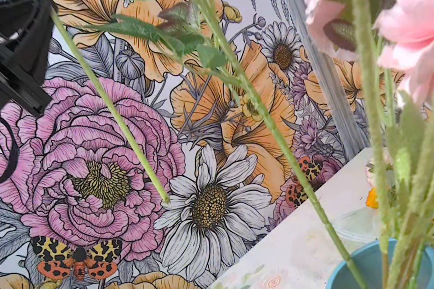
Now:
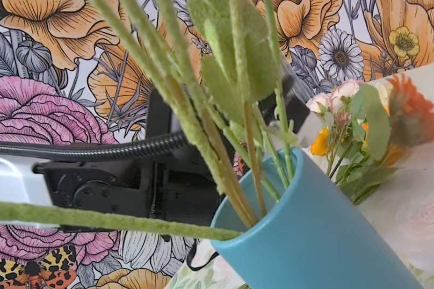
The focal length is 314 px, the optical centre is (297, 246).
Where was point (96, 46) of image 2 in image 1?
[184, 65]
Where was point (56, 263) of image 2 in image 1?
[102, 253]
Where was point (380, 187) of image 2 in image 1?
out of view
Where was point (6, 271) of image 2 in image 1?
[56, 252]
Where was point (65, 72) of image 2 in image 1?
[153, 82]
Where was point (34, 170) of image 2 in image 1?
moved
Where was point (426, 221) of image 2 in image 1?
out of view
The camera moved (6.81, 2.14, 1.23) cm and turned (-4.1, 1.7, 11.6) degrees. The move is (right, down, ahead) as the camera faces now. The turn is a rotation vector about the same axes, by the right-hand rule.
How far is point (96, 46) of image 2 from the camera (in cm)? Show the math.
In image 1: (184, 65)
Lens distortion: small, but non-square pixels can throw off triangulation
Depth by eye: about 63.5 cm
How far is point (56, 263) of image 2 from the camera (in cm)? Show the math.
In image 1: (102, 253)
Lens distortion: small
Without the rotation = (102, 253) rotated by (4.1, -1.7, -11.6) degrees = (93, 271)
Parallax in x = 93 - 56 = 37 px
Pixels from centre = 93 - 297 = -204 px
Depth = (focal length * move right - pixels from centre * move ahead) / parallax = (314 * 6.81 - (-204) * 1.23) / 37 = (2138.34 - (-250.92)) / 37 = 2389.26 / 37 = 64.6 cm
